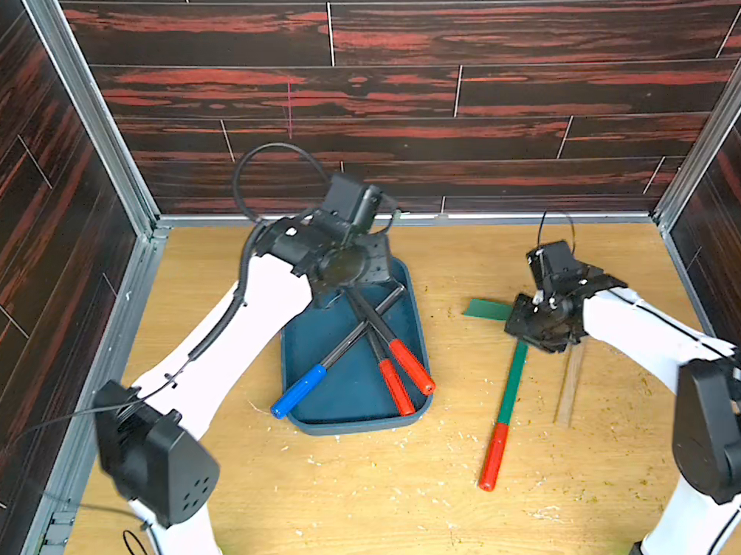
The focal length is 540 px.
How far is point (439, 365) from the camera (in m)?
1.000
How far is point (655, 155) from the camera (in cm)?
113.4
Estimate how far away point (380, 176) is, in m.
1.178
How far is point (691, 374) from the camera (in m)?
0.498
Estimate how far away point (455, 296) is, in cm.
110.5
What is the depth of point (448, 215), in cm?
126.8
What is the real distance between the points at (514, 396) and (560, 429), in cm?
9.2
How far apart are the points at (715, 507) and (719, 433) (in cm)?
9.3
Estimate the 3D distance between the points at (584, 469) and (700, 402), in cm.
44.2
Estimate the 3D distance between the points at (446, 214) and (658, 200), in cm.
48.4
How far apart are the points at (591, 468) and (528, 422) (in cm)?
12.0
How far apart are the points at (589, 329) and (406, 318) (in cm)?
43.0
